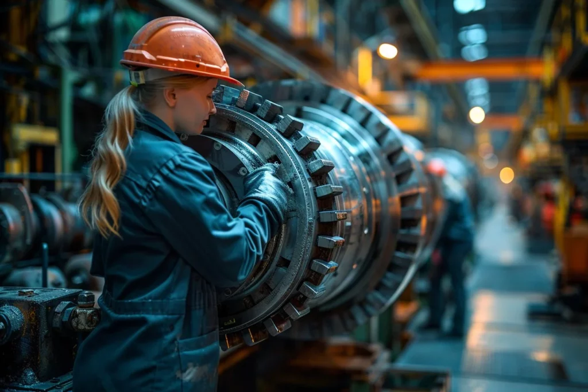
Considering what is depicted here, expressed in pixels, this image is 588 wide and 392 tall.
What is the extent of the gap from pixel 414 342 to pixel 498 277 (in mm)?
4308

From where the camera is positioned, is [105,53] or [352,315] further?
[105,53]

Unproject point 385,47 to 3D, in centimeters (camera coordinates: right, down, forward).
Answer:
(100, -162, 704)

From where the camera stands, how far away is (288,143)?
1.94m

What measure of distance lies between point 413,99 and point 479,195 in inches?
116

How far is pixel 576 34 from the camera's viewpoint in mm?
5809

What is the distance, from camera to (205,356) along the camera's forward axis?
1.60m

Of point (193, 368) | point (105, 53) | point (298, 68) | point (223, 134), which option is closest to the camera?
point (193, 368)

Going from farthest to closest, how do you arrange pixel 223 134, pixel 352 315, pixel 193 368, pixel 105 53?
pixel 105 53
pixel 352 315
pixel 223 134
pixel 193 368

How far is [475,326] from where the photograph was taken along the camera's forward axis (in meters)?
6.09

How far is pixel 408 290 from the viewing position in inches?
256

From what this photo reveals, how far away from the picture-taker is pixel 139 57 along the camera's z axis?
5.35ft

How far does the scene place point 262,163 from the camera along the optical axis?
193cm

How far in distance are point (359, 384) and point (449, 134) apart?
16867mm

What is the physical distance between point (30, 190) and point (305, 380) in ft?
8.48

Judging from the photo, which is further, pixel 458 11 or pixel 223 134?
pixel 458 11

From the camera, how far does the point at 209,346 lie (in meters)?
1.63

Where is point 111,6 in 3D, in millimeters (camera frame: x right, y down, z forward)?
(-1666, -1731, 5852)

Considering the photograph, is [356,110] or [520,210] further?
[520,210]

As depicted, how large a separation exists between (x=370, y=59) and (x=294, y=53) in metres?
2.44

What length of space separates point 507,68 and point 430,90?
2.35 metres

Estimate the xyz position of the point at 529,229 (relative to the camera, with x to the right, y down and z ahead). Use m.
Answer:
(5.60, 0.81, 15.27)

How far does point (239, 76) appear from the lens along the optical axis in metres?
5.54
